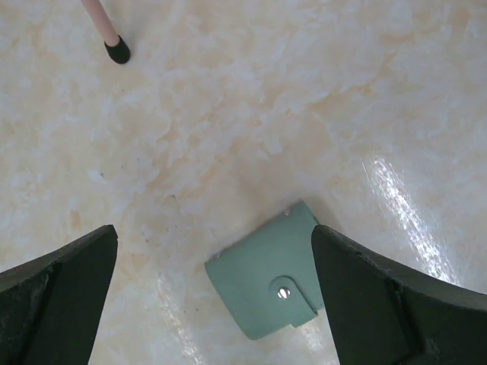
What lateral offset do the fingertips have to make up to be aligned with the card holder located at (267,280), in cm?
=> It's 4.2 cm to the right.
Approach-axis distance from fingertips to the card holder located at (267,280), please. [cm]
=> 3.5 cm more.
